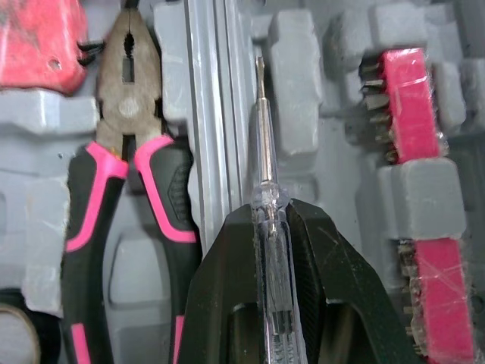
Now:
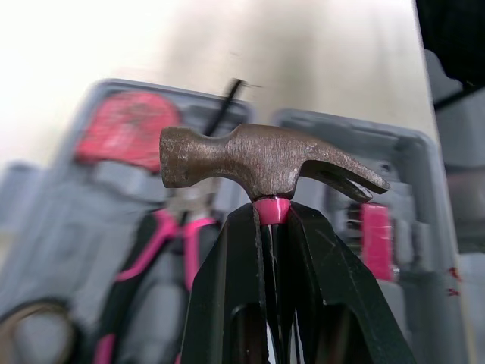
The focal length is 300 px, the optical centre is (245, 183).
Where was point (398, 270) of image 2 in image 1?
[445, 137]
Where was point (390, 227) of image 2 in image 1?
[428, 79]
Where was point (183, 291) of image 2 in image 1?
[160, 242]
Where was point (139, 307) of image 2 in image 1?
[110, 274]
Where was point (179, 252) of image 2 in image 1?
[140, 192]
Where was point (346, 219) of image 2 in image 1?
[361, 83]
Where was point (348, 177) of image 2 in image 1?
moved
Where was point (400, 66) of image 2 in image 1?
out of view
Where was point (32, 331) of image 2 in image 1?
out of view
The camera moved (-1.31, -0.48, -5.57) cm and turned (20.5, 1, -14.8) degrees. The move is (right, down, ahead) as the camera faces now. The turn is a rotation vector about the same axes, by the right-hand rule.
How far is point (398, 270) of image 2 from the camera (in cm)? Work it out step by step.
Match in image 1: (445, 137)
Lens distortion: small
Without the rotation = (445, 137) rotated by (-20.5, -1, 14.8) degrees = (437, 299)
Shift in x = 437 - 398 = 39 px
Pixels from centre = 437 - 245 = 192 px
Depth = (focal length × move right - pixels from centre × move ahead) / shift = (300 × (-1.31) - 192 × (-5.57)) / 39 = (-393 - (-1069.44)) / 39 = 676.44 / 39 = 17.3 cm
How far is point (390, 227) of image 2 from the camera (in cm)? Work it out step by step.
Match in image 1: (428, 79)
Lens distortion: small
Without the rotation = (428, 79) rotated by (-20.5, -1, 14.8) degrees = (422, 236)
Shift in x = 422 - 390 = 32 px
Pixels from centre = 422 - 245 = 177 px
Depth = (focal length × move right - pixels from centre × move ahead) / shift = (300 × (-1.31) - 177 × (-5.57)) / 32 = (-393 - (-985.89)) / 32 = 592.89 / 32 = 18.5 cm
